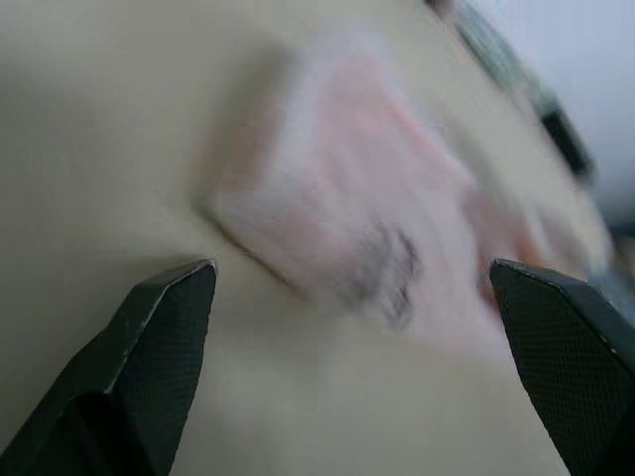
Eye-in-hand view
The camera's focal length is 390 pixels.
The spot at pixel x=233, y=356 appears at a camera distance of 0.097 meters.
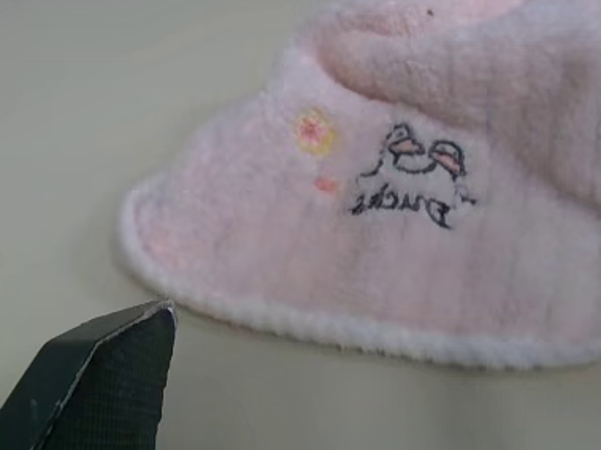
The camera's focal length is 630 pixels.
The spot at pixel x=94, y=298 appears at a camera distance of 0.196 meters.
